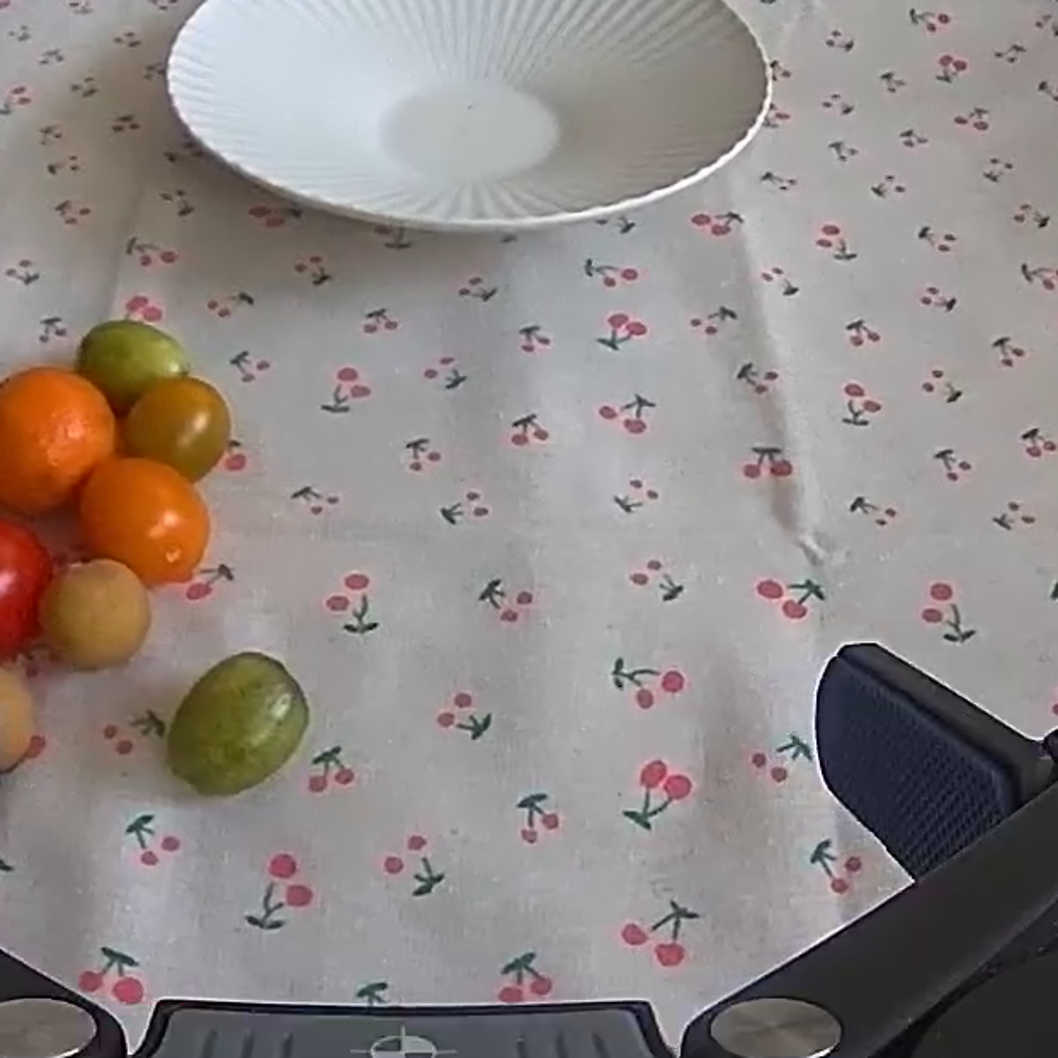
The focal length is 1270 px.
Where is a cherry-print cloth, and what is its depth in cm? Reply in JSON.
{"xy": [966, 380], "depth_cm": 37.8}
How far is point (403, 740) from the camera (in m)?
0.30
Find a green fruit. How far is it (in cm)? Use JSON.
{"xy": [238, 718], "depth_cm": 27.7}
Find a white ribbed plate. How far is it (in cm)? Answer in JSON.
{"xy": [427, 72], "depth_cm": 50.6}
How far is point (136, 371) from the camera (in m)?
0.37
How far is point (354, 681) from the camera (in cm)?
30.9
